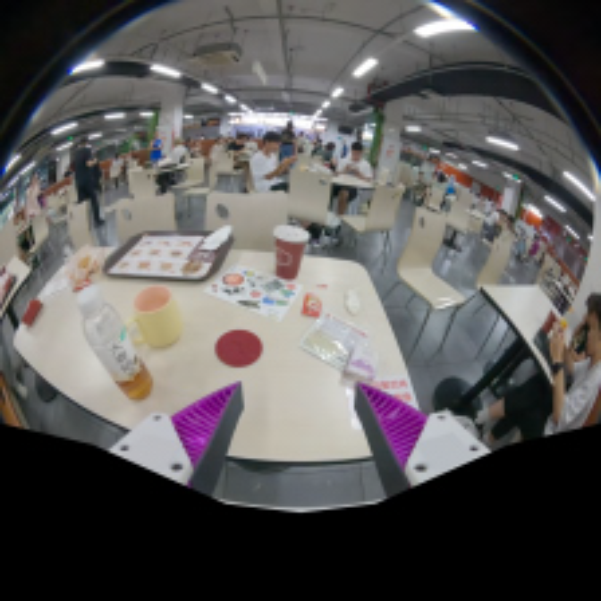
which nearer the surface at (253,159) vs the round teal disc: no round teal disc visible
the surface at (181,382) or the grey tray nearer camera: surface at (181,382)
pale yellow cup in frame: yes
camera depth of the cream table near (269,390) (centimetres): 37.1
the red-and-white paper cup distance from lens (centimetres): 57.9
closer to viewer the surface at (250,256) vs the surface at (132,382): surface at (132,382)
